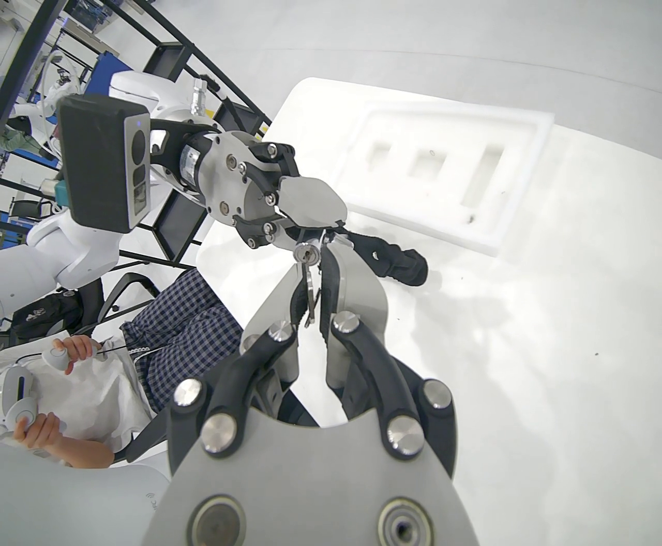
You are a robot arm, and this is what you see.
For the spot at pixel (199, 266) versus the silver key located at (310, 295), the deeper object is the spot at pixel (199, 266).
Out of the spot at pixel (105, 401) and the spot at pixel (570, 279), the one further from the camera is the spot at pixel (105, 401).
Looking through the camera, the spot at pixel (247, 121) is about 106 cm away.
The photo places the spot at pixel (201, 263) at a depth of 69 cm.
